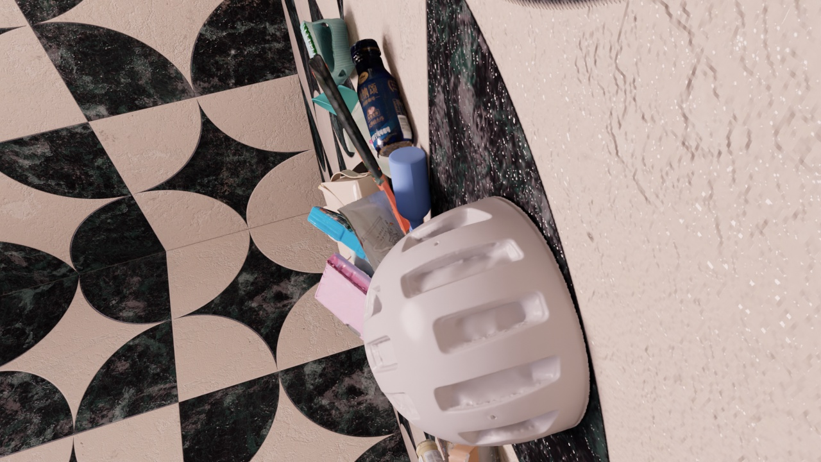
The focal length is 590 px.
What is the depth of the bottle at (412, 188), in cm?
78.7
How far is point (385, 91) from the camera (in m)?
0.771
